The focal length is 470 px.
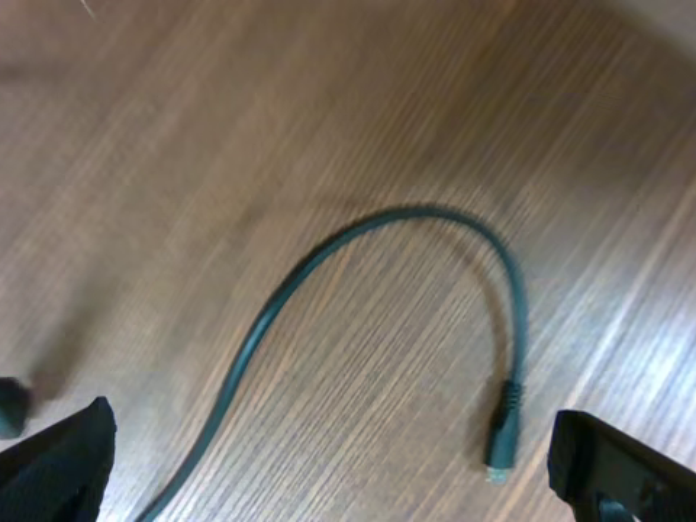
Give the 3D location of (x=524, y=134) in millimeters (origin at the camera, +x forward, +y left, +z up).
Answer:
(223, -83, 60)

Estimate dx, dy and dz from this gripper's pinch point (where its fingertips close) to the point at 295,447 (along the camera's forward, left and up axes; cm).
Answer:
(11.8, 2.2, -5.0)

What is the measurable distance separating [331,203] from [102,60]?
123 millimetres

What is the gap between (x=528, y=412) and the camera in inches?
8.68

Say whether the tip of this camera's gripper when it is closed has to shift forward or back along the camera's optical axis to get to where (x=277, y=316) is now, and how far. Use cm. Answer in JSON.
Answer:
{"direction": "forward", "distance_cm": 11.8}

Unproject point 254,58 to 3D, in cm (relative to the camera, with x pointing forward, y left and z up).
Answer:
(21.5, 4.3, 9.3)

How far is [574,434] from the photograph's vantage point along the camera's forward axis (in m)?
0.090

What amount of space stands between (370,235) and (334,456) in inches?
4.01

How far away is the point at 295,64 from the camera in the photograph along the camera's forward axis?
0.709 ft

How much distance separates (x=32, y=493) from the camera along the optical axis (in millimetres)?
69

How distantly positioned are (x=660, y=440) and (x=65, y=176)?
302 mm

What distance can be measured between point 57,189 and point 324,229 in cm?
12.1

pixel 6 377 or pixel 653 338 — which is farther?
pixel 653 338

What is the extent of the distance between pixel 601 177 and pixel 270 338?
173mm

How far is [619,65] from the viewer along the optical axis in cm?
22.7

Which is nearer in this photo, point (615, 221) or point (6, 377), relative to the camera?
point (6, 377)

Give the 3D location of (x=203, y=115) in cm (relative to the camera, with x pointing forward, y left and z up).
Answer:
(21.3, 6.6, 6.6)

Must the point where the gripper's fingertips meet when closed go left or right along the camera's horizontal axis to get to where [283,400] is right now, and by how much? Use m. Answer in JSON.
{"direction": "left", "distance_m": 0.027}

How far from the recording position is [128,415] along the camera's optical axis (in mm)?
208

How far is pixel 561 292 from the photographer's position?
0.223m

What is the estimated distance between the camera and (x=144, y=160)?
0.210 metres

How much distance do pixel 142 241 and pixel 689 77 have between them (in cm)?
27.1

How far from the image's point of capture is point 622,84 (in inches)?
8.92

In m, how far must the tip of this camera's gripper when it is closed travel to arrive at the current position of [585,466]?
0.046
